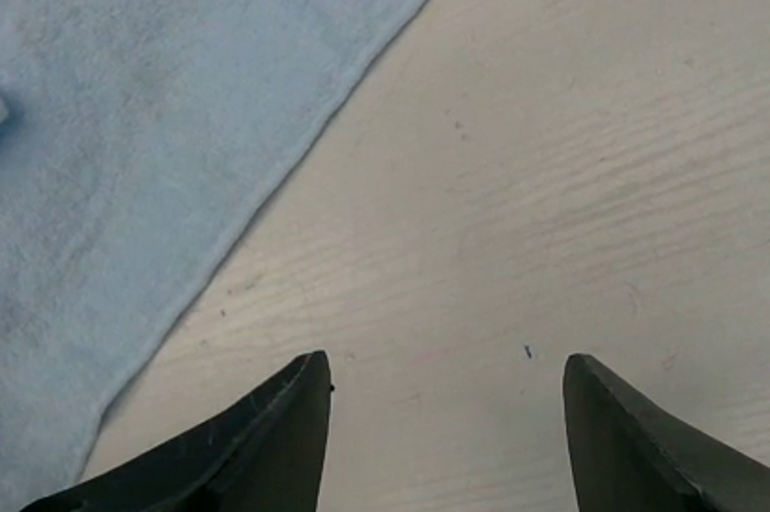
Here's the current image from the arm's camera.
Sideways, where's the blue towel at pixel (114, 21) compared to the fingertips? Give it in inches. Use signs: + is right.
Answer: -5.0
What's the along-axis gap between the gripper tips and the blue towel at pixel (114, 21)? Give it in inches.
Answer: 6.8
